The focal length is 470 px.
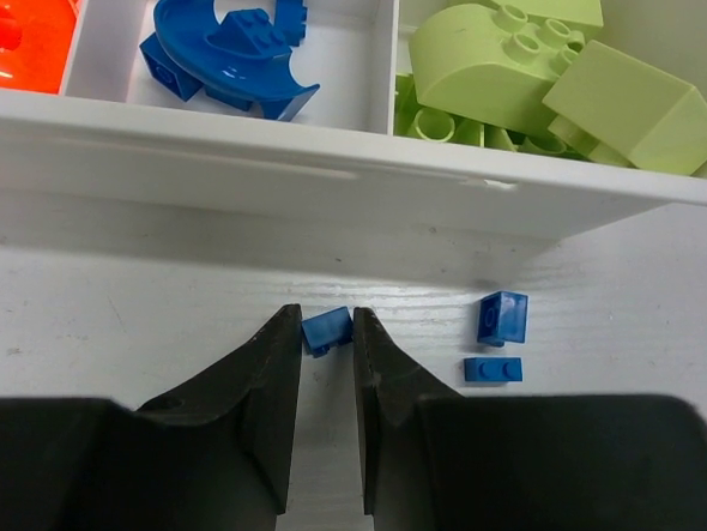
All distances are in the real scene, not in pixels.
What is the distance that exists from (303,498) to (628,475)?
130 mm

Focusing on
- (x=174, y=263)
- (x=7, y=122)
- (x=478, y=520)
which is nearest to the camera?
(x=478, y=520)

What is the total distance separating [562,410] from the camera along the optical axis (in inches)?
1.31

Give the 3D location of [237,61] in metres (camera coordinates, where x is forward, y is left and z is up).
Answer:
(0.136, 0.034, 0.060)

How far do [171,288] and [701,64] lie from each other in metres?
0.170

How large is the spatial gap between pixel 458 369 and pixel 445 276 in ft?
0.106

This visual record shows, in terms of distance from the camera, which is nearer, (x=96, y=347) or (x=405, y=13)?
(x=96, y=347)

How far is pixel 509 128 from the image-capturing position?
0.472 ft

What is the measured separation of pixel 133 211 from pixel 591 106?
141mm

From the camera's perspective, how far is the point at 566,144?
0.440ft

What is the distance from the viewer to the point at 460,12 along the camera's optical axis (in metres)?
0.141

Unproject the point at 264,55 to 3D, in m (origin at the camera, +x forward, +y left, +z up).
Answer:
(0.140, 0.027, 0.063)

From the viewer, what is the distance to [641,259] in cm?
17.8

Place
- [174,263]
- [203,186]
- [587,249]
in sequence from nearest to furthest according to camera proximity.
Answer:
[203,186]
[174,263]
[587,249]

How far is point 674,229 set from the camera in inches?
7.21

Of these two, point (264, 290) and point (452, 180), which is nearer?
point (452, 180)

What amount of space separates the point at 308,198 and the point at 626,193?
8.2 centimetres

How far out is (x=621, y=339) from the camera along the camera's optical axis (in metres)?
0.169

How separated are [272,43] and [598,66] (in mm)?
94

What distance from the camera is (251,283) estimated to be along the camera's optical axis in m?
0.156

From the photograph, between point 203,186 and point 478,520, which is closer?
point 478,520

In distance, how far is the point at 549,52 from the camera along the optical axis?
0.458ft

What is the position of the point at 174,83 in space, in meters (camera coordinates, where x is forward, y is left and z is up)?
(0.160, 0.062, 0.063)
